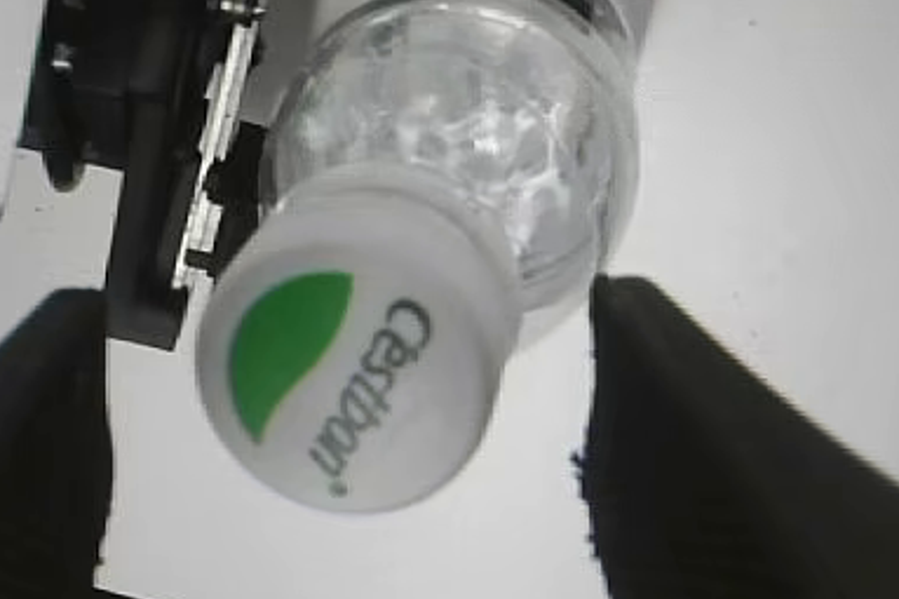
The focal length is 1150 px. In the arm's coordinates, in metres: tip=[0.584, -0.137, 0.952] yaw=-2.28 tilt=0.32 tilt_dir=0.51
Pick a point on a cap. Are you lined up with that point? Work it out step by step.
Cap: pixel (355, 372)
Where the gripper would land: (349, 376)
Gap right in the image: about 0.003 m
Gap up in the image: about 0.008 m
Image right, in the arm's axes = (cos(yaw), sin(yaw)) = (cos(-2.28), sin(-2.28)) = (-0.651, -0.759)
Image up, in the arm's axes = (-sin(yaw), cos(yaw)) = (0.759, -0.651)
Move = gap right * image right + gap up * image up = 0.003 * (-0.651, -0.759) + 0.008 * (0.759, -0.651) = (0.004, -0.007) m
Target = tip + move = (0.584, -0.137) + (0.004, -0.007) = (0.588, -0.144) m
Length of the move = sqrt(0.004^2 + (-0.007)^2) = 0.008 m
Lined up (within 0.02 m)? 0.008 < 0.02, so yes
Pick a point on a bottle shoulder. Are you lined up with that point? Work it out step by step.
Bottle shoulder: pixel (510, 120)
Where the gripper would land: (349, 376)
Gap right in the image: about 0.010 m
Gap up in the image: about 0.016 m
Image right, in the arm's axes = (cos(yaw), sin(yaw)) = (cos(-2.28), sin(-2.28)) = (-0.651, -0.759)
Image up, in the arm's axes = (-sin(yaw), cos(yaw)) = (0.759, -0.651)
Move = gap right * image right + gap up * image up = 0.010 * (-0.651, -0.759) + 0.016 * (0.759, -0.651) = (0.006, -0.018) m
Target = tip + move = (0.584, -0.137) + (0.006, -0.018) = (0.590, -0.155) m
Length of the move = sqrt(0.006^2 + (-0.018)^2) = 0.019 m
Lined up (within 0.02 m)? 0.019 < 0.02, so yes
